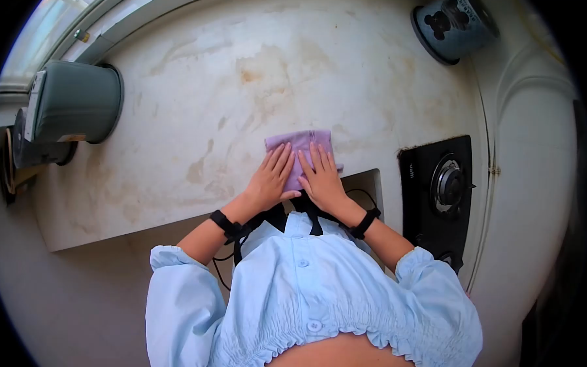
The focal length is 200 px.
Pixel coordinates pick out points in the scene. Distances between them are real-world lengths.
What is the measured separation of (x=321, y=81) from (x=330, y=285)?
0.450 meters

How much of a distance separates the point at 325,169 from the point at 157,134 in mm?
435

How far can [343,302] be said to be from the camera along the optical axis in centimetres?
19.8

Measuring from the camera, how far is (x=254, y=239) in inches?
18.60

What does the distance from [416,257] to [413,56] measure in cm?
58.8

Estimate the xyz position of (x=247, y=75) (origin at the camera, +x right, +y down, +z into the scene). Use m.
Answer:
(-0.110, -0.263, 0.429)

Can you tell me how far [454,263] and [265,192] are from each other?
919mm

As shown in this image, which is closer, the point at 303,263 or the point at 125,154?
the point at 303,263

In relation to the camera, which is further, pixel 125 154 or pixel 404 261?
pixel 125 154

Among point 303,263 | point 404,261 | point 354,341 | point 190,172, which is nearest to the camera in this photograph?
point 354,341

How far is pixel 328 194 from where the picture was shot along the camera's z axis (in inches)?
17.14

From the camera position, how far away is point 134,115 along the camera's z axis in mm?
396

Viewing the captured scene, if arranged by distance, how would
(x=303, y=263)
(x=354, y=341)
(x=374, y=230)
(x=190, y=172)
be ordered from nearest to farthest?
(x=354, y=341)
(x=303, y=263)
(x=374, y=230)
(x=190, y=172)

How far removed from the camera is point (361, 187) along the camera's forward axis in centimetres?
68.0

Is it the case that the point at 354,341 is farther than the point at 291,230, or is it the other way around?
the point at 291,230

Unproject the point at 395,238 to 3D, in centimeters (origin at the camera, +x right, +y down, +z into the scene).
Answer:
(20.9, 11.1, 36.3)

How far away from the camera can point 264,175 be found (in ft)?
1.435

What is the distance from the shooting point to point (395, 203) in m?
0.537

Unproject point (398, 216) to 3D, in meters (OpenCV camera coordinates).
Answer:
(0.321, 0.099, 0.547)

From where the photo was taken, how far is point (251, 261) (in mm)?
299

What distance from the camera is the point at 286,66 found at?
0.438 meters

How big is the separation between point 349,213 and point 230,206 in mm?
245

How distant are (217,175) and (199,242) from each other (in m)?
0.192
